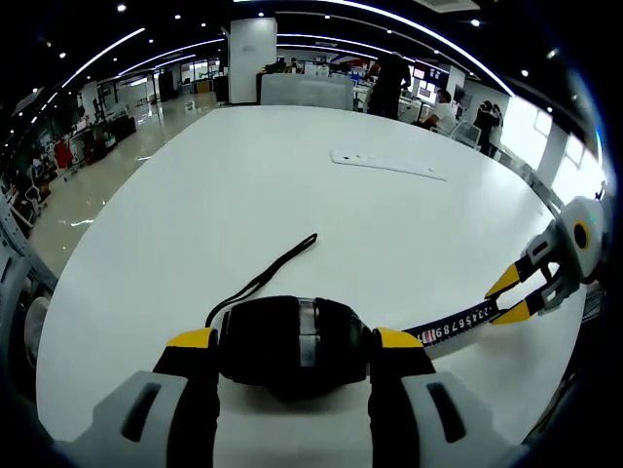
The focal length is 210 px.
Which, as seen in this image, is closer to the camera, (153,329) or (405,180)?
(153,329)

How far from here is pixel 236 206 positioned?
0.917 feet

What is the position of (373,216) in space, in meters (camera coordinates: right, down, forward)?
(0.106, -0.035, 0.276)

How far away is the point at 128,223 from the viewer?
24.8cm

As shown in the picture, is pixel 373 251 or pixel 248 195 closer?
pixel 373 251

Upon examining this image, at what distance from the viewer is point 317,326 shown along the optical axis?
3.40 inches

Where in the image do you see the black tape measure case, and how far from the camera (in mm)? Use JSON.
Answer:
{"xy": [293, 364], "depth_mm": 75}

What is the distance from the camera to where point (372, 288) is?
0.199 meters

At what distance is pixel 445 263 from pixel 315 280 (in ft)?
0.588

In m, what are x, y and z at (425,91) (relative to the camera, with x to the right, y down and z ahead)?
(2.695, -3.181, 2.844)

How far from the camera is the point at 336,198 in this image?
0.301 m

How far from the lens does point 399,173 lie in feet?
1.266

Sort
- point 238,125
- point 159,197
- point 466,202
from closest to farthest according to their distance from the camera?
point 159,197, point 466,202, point 238,125

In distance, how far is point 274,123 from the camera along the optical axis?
58.8cm

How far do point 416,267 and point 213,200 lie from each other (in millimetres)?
293

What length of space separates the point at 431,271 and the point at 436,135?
3.280 ft

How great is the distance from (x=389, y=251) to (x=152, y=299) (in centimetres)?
27.7

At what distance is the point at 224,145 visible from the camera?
17.52 inches
